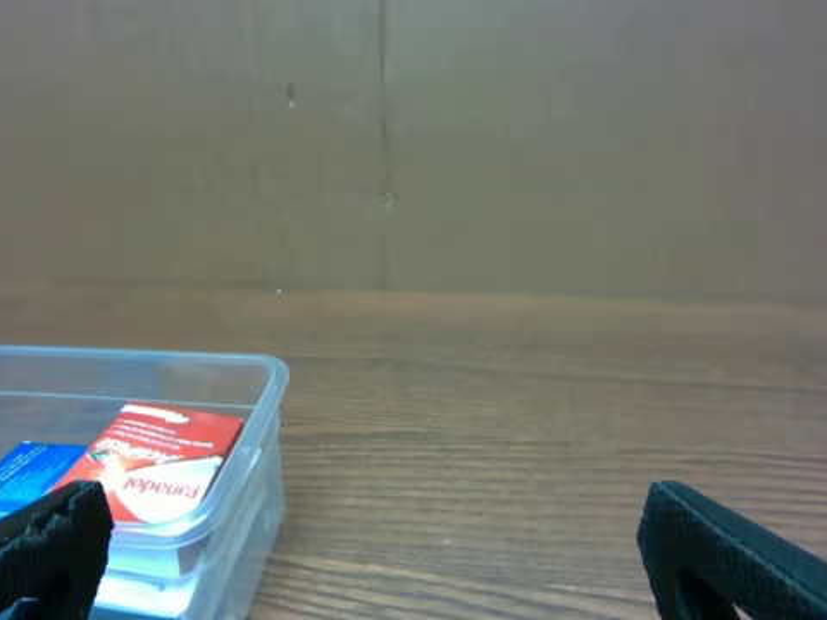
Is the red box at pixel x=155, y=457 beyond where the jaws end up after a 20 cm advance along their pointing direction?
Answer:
No.
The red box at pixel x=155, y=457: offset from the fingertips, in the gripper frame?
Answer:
11.0 cm left, 11.8 cm down, 15.6 cm forward.
